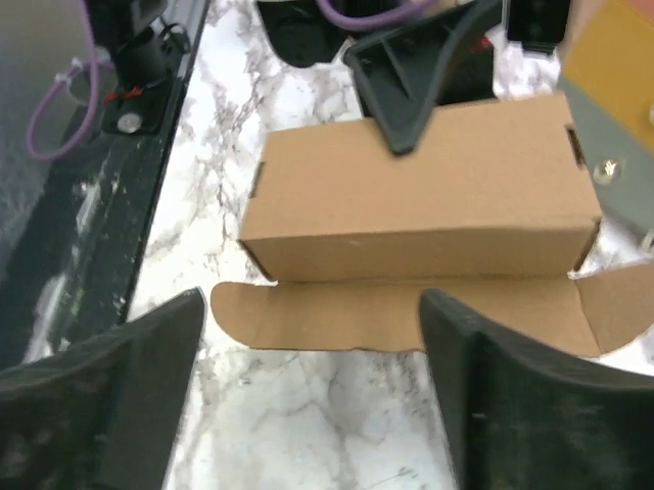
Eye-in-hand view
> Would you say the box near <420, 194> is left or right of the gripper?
Right.
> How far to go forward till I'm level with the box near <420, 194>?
0.071 metres.
